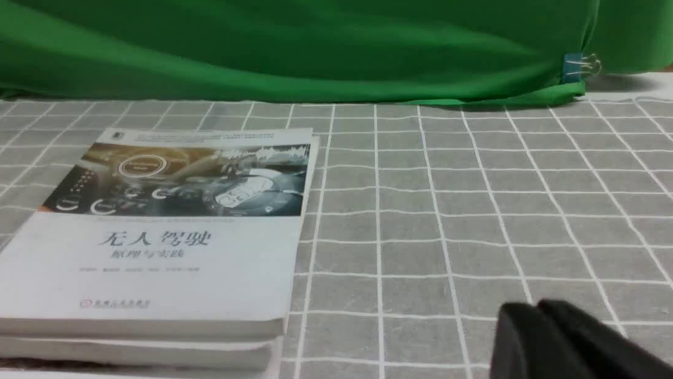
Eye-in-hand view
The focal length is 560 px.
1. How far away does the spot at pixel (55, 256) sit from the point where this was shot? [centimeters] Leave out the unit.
36.9
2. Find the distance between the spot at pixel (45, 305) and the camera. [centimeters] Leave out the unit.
32.8
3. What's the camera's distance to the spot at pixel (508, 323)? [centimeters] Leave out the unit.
9.3
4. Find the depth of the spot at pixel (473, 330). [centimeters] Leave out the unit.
35.2
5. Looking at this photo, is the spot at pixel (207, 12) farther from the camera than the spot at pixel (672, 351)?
yes
